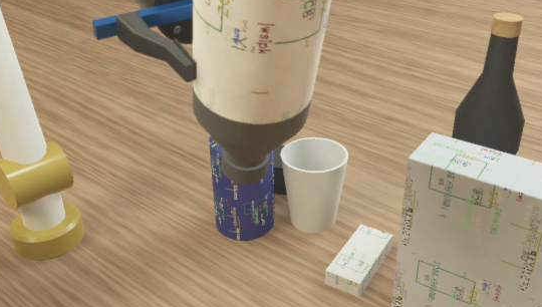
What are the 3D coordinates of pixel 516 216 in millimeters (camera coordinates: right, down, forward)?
(207, 53, 468)

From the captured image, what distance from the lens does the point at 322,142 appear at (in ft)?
2.487

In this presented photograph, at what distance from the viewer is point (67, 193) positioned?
84.6 centimetres

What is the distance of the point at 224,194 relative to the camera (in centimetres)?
70.5

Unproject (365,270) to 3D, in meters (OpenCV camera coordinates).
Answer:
(0.110, 0.135, 0.655)

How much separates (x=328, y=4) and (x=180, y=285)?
0.485m

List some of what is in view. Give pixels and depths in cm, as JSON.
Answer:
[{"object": "bottle", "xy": [260, 16], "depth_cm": 24.9}, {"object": "cup", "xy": [310, 187], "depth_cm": 70.2}, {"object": "box", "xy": [358, 260], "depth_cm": 67.0}]

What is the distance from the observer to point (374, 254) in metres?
0.678

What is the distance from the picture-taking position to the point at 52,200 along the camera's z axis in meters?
0.708

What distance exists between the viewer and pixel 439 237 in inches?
20.70

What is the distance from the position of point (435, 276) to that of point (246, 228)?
10.23 inches

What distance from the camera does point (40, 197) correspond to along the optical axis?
0.692m

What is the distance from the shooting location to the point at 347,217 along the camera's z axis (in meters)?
0.778
